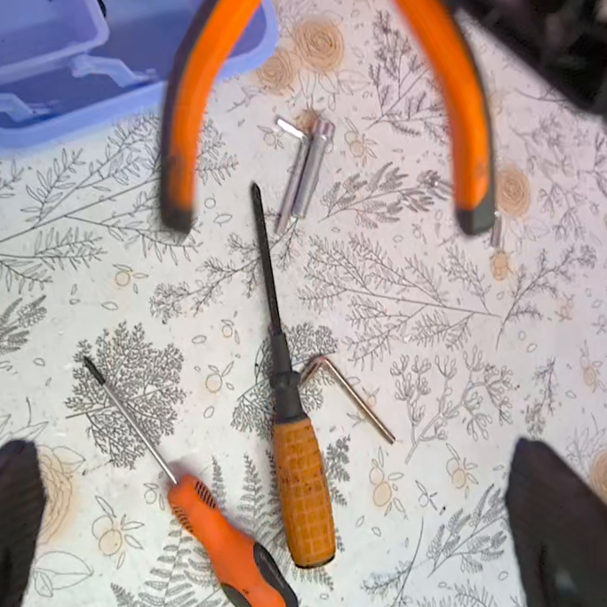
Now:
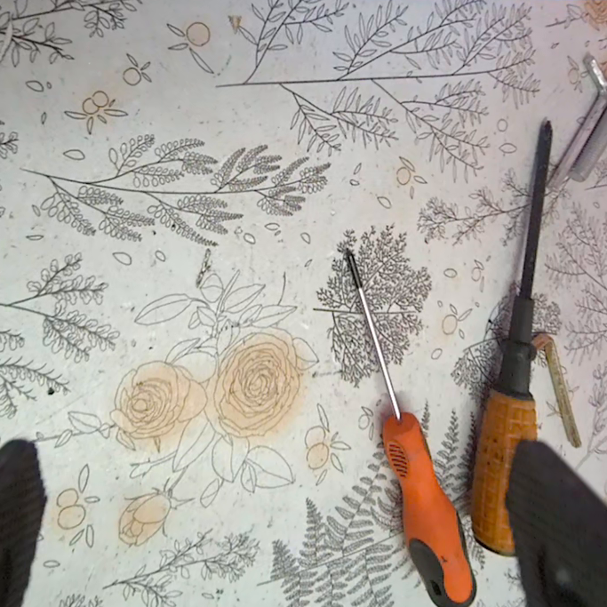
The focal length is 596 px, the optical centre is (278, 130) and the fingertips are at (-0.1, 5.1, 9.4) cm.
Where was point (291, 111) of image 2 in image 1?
out of view
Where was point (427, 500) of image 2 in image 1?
[219, 544]
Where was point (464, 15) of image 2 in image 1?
[140, 135]
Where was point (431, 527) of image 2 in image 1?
[228, 567]
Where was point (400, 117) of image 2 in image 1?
[103, 234]
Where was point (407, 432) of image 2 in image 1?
[183, 491]
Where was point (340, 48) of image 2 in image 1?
[27, 204]
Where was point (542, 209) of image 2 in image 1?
[273, 254]
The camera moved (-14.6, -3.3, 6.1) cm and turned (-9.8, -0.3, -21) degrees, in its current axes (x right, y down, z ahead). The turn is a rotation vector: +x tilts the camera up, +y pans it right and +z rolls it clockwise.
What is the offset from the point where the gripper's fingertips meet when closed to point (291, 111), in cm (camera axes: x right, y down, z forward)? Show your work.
Same point in image 1: out of view, so can't triangulate
Depth ≈ 23.2 cm
Right of the camera = (x − centre x) × depth / focal length = (291 − 278) × 23.2 / 596 = 0.5 cm
Down from the camera = (y − centre y) × depth / focal length = (111 − 130) × 23.2 / 596 = -0.7 cm
Offset = (right, down, depth) − fingertips = (0.5, -0.7, 23.2) − (-0.1, 5.1, 9.4) = (0.6, -5.8, 13.8) cm
Between the fingers? no
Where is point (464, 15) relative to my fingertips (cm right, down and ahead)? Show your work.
Same point in image 1: (140, 135)
Lens distortion: small
Without the rotation = (140, 135) rotated by (9.8, 0.3, 21) degrees = (167, -16)
Shift in x = 167 − 464 = -297 px
Pixels from centre = 167 − 278 = -111 px
Depth = (focal length × move right − pixels from centre × move ahead) / shift = (596 × (-14.6) − (-111) × 6.1) / (-297) = (-8701.6 − (-677.1)) / (-297) = -8024.5 / (-297) = 27.0 cm
Right of the camera ≈ 8.5 cm
Down from the camera ≈ -4.9 cm
Offset = (right, down, depth) − fingertips = (8.5, -4.9, 27.0) − (-0.1, 5.1, 9.4) = (8.6, -10.0, 17.6) cm
Between the fingers? no
